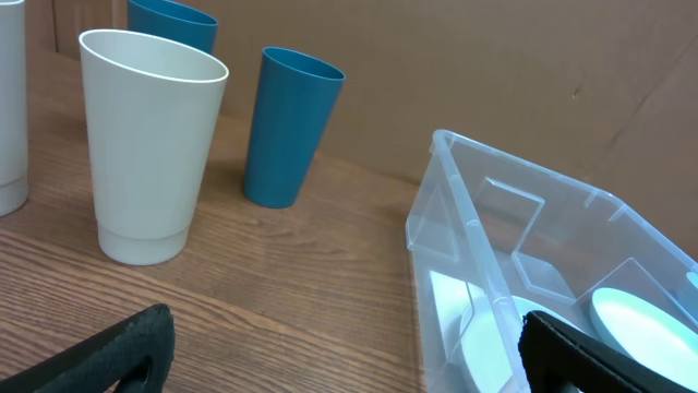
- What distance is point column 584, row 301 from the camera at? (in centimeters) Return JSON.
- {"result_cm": 46.4}
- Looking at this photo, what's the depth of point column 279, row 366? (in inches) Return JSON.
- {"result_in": 10.1}
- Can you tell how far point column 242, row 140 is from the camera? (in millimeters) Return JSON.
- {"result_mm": 547}
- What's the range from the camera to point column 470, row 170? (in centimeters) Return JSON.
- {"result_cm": 47.7}
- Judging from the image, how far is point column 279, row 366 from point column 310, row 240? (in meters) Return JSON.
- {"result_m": 0.156}
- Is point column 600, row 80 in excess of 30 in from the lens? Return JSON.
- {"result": false}
